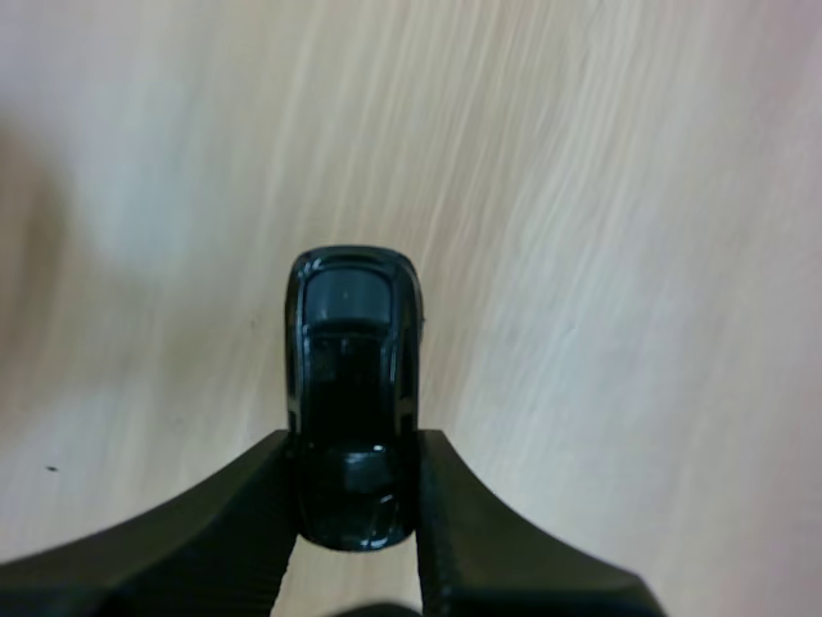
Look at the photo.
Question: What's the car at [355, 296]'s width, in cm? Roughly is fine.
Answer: around 3 cm

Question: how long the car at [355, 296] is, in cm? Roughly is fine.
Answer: around 7 cm

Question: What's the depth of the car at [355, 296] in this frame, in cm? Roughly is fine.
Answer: around 10 cm

